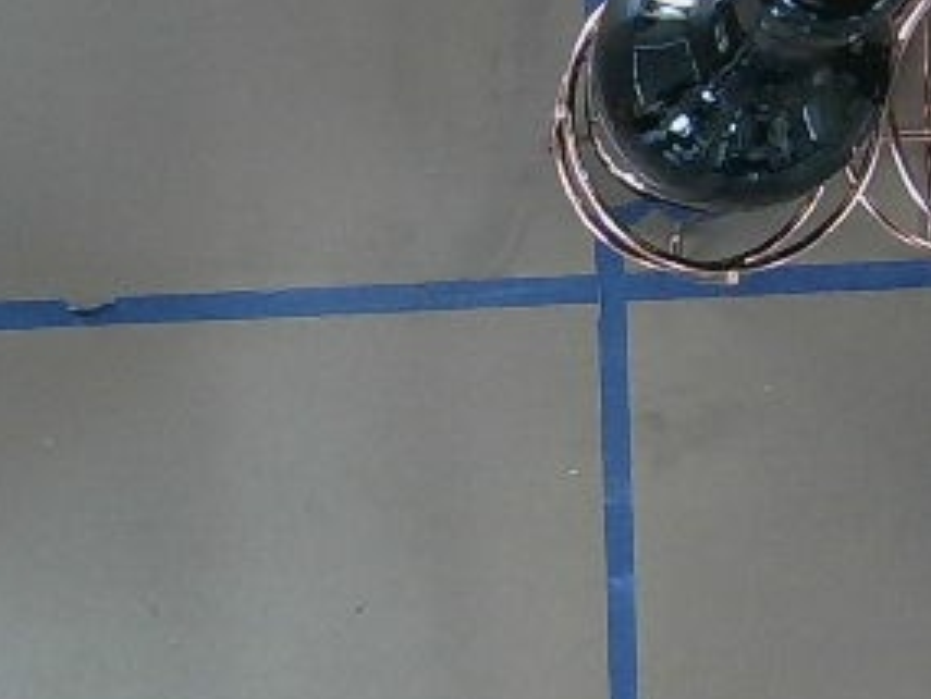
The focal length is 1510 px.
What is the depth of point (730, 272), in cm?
46.1
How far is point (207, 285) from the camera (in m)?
0.53
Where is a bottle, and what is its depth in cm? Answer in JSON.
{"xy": [746, 31], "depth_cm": 29.7}
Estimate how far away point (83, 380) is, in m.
0.53
